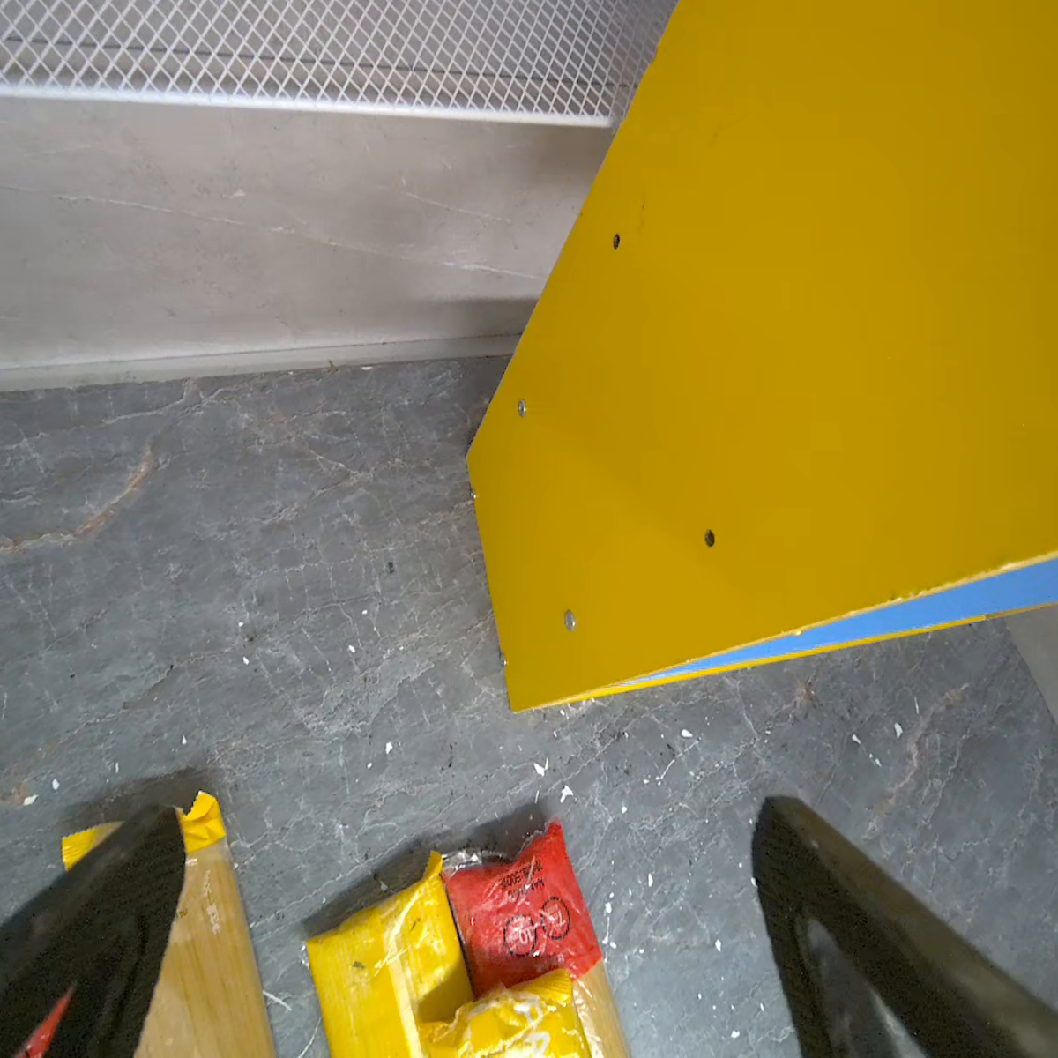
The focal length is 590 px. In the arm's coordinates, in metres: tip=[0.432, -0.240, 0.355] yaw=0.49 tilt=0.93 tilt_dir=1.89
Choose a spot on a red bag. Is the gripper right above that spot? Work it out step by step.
Red bag: pixel (522, 920)
Where the gripper would land: (352, 816)
Error right in the picture ~ 0.106 m
Error up in the picture ~ -0.054 m
Picture right, in the arm's axes = (cos(yaw), sin(yaw)) = (cos(0.49), sin(0.49)) = (0.882, 0.471)
Picture up, in the arm's axes = (-sin(yaw), cos(yaw)) = (-0.471, 0.882)
Move = error right * picture right + error up * picture up = 0.106 * (0.882, 0.471) + (-0.054) * (-0.471, 0.882) = (0.119, 0.002) m
Target = tip + move = (0.432, -0.240) + (0.119, 0.002) = (0.551, -0.238) m
Distance to move = sqrt(0.119**2 + 0.002**2) = 0.119 m
Lined up (within 0.02 m)? 0.119 >= 0.02, so no
